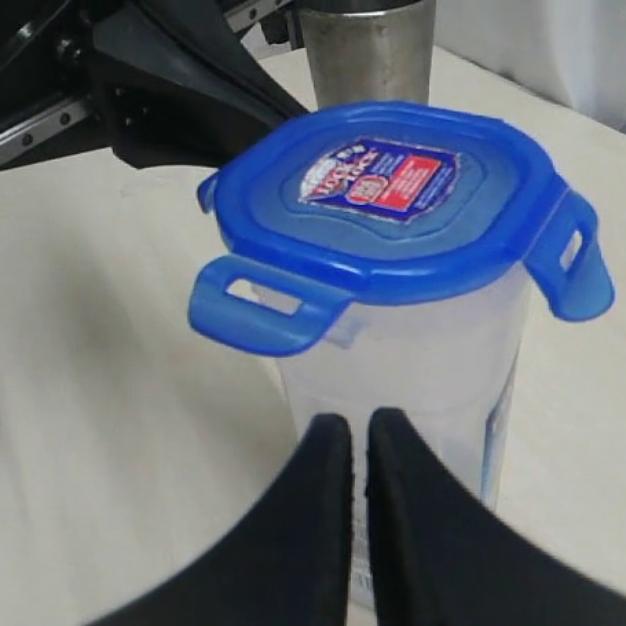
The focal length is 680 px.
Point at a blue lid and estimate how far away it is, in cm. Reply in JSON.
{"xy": [380, 202], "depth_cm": 16.6}
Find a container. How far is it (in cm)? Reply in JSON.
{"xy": [392, 227], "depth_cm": 15.8}
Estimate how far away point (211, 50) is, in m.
0.203
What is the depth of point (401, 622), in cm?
7.2
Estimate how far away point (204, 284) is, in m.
0.156
